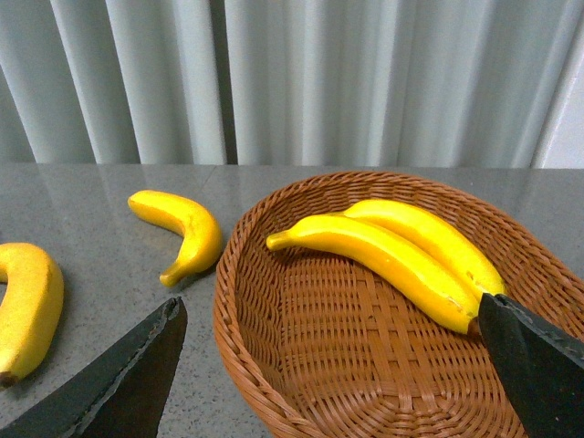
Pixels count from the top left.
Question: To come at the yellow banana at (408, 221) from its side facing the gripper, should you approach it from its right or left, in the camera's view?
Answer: left

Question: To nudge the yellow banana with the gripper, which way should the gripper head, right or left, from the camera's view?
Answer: right

